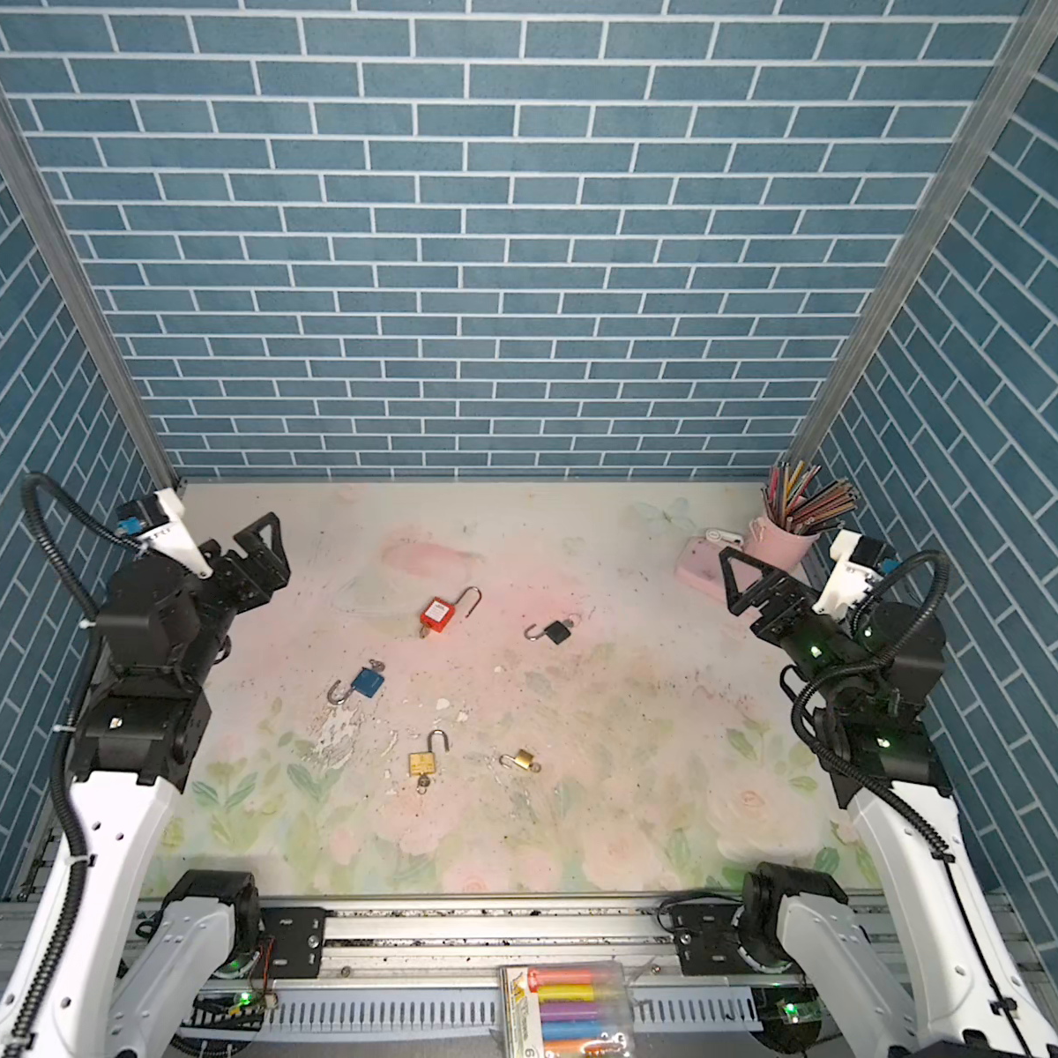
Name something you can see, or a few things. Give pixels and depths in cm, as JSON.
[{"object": "small brass padlock", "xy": [525, 759], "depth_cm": 89.1}, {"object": "large brass padlock", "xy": [420, 763], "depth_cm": 88.6}, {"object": "coloured pencils bunch", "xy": [794, 495], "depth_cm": 106.0}]
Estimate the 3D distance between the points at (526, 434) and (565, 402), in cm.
9.4
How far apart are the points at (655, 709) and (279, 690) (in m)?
0.553
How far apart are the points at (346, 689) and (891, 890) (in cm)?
67.9
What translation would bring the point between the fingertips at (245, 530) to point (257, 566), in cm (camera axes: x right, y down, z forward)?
3.6, 3.6, -7.7
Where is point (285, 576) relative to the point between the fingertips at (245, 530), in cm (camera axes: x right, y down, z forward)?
6.1, 4.6, -6.9
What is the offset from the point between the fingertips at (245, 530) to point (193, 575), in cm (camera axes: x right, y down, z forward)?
-1.9, 4.4, -9.2
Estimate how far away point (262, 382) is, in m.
1.104
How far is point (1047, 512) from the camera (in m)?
0.725
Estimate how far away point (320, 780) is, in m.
0.876
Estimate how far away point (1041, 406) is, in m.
0.732
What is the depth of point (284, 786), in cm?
87.6
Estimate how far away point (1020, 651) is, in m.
0.766
